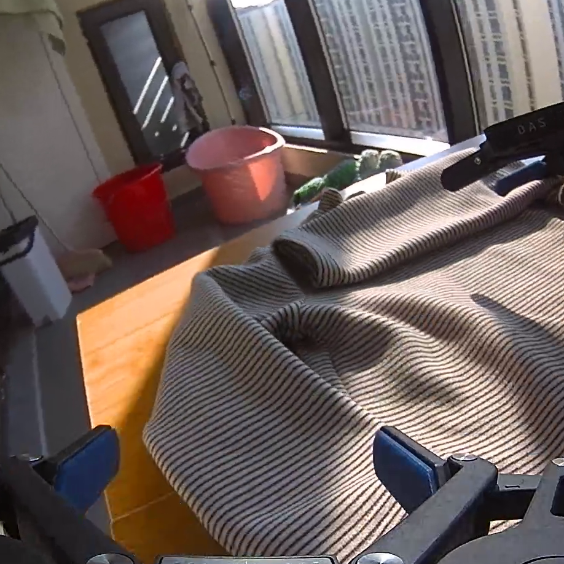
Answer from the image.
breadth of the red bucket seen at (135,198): 28 cm
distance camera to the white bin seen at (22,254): 158 cm
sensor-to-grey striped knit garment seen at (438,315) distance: 26 cm
